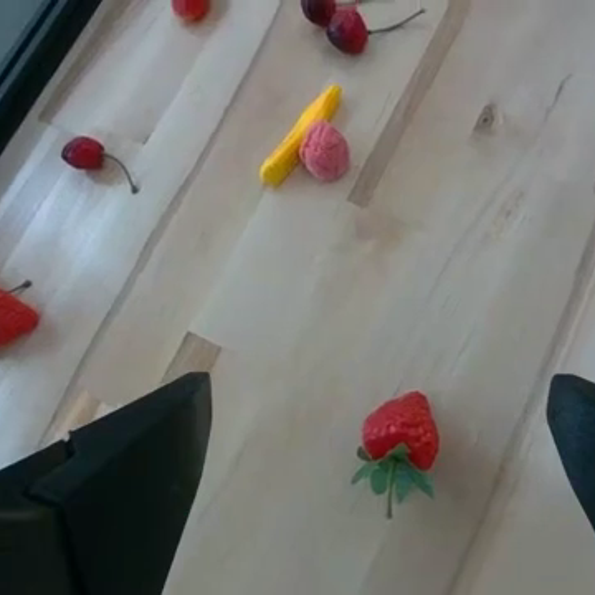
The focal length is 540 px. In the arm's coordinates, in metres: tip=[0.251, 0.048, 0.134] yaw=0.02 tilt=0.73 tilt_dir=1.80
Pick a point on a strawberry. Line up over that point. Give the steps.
Strawberry: pixel (399, 433)
Spot straight below the gripper: (411, 449)
Offset right in the picture ≈ -0.004 m
Offset up in the picture ≈ 0.006 m
Picture right, in the arm's axes = (cos(yaw), sin(yaw)) = (cos(0.02), sin(0.02)) = (1.000, 0.020)
Picture up, in the arm's axes = (-sin(yaw), cos(yaw)) = (-0.020, 1.000)
Move = offset right × picture right + offset up × picture up = -0.004 × (1.000, 0.020) + 0.006 × (-0.020, 1.000) = (-0.004, 0.006) m
Target = tip + move = (0.251, 0.048) + (-0.004, 0.006) = (0.247, 0.054) m
Length of the move = √((-0.004)² + 0.006²) = 0.007 m
Lined up to begin with (within 0.02 m)? 0.007 < 0.02, so yes
